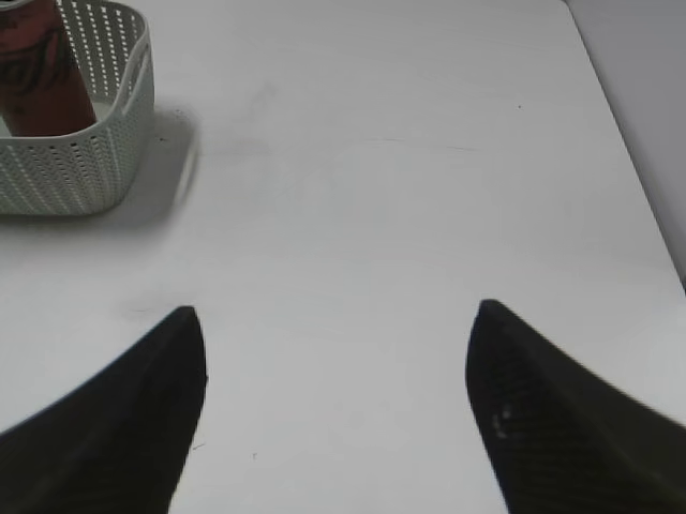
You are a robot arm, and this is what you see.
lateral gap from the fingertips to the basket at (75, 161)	15.6 cm to the left
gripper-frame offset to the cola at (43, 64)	17.3 cm to the left / 3.6 cm up / 23.6 cm forward
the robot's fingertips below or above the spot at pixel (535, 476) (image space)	above
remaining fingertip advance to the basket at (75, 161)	21.6 cm
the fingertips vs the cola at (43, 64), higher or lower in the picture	lower
